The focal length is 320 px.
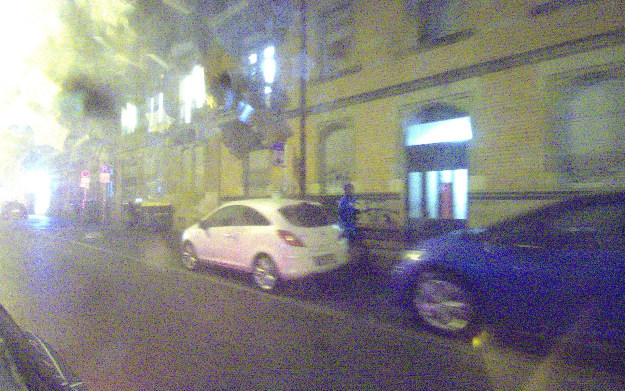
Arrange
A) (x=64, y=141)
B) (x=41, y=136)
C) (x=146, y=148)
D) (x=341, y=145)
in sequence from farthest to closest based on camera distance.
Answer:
(x=41, y=136) → (x=64, y=141) → (x=146, y=148) → (x=341, y=145)

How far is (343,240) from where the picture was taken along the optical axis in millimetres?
5676

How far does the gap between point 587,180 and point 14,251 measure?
49.5 feet

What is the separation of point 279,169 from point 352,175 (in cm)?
253

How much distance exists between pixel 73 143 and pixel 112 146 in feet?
31.7

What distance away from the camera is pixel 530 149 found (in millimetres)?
6257

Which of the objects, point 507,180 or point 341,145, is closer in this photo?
point 507,180

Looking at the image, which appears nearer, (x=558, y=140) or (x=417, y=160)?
(x=558, y=140)

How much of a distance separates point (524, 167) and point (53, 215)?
37860 mm

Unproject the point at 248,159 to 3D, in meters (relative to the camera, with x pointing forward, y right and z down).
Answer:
(12.00, -2.20, -1.26)

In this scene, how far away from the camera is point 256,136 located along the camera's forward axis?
11.5m

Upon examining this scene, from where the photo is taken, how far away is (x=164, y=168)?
16299mm

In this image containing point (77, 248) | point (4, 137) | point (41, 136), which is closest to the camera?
point (77, 248)

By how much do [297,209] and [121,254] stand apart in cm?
653

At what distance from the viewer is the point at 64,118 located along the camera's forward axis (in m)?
27.4

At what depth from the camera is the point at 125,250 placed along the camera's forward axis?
9.83 meters

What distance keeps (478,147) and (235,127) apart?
7.88 m

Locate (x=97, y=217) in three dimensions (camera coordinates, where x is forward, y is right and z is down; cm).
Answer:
(2224, -1441, 154)

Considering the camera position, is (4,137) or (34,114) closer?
(34,114)

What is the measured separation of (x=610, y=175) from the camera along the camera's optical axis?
5.65 m

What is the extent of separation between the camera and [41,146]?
36492 mm

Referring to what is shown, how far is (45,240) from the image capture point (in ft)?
41.9

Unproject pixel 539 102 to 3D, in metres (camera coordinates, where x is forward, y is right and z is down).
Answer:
(6.18, 4.41, -1.71)
